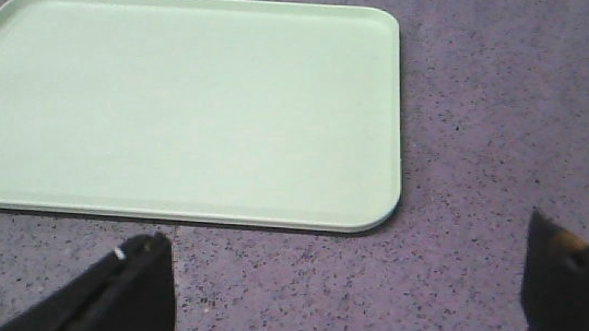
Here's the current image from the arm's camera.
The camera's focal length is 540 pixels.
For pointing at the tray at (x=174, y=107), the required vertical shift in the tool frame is down.
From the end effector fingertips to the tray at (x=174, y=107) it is 33.1 centimetres.
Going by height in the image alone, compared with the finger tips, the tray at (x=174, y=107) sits higher.
